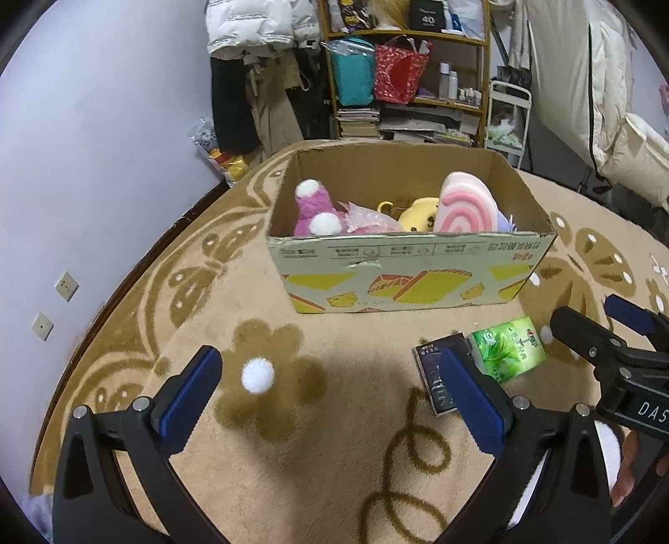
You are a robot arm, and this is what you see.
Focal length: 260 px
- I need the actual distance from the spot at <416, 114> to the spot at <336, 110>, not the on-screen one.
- 36.9 centimeters
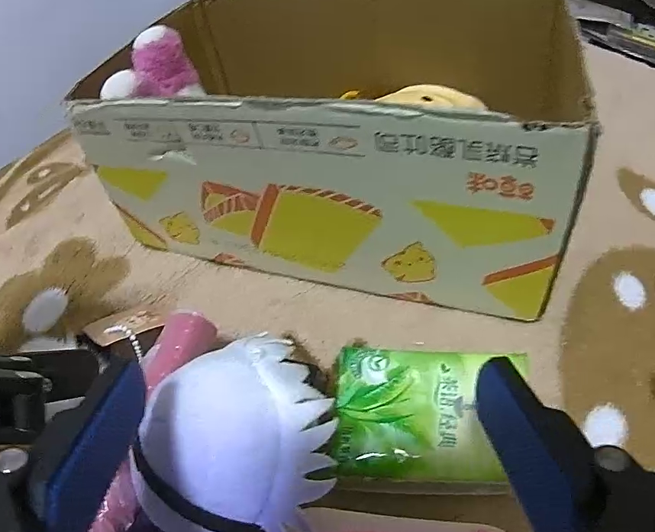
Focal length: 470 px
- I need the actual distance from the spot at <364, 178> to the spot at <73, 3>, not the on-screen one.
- 118.3 centimeters
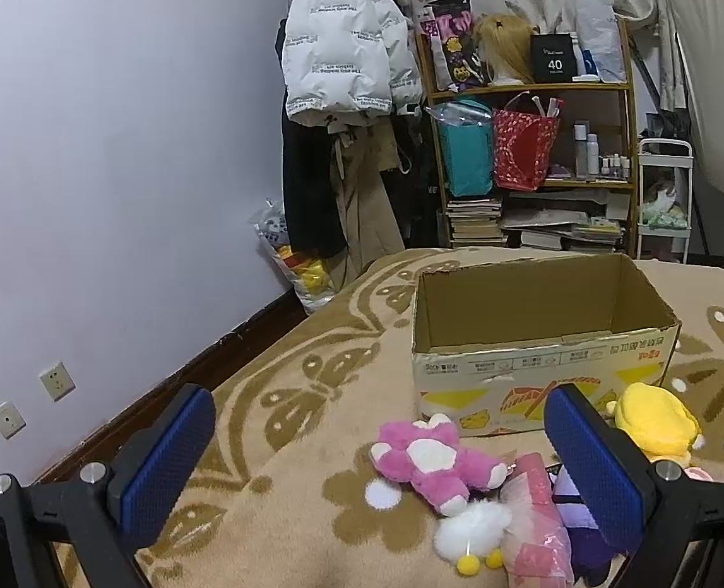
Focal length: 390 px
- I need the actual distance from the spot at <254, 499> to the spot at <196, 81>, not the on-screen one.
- 126.6 centimeters
